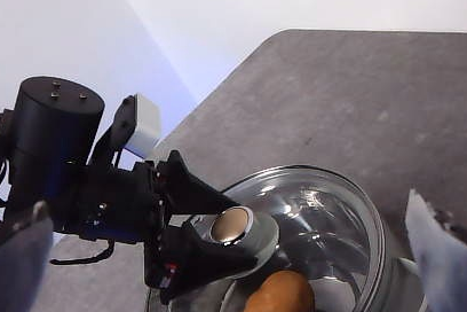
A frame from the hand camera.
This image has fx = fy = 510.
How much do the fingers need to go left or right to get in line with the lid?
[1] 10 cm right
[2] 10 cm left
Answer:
1
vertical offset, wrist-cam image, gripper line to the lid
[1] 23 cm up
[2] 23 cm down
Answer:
2
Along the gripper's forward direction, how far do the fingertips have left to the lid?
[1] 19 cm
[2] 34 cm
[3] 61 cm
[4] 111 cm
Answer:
2
